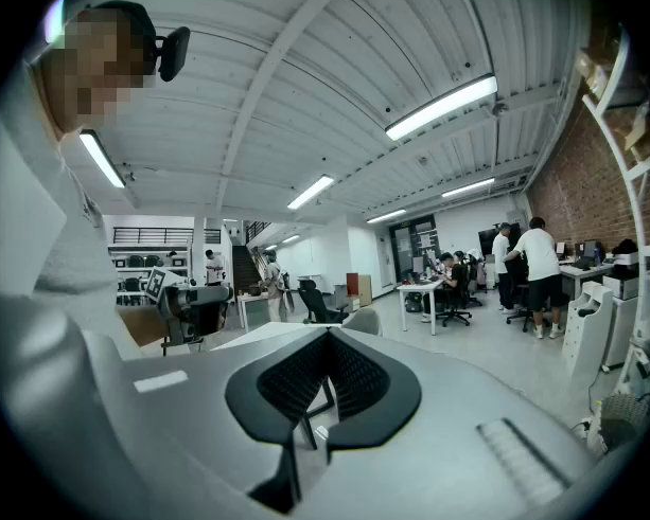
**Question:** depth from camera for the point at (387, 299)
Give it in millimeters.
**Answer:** 4743 millimeters

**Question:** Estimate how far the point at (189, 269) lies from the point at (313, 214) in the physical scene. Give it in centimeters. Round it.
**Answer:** 347 centimeters

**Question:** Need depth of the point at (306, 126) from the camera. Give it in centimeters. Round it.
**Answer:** 157 centimeters

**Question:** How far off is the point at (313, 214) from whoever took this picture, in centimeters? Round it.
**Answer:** 470 centimeters

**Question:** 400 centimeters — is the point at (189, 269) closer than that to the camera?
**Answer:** Yes

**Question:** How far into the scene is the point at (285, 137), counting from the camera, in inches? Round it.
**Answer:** 67 inches

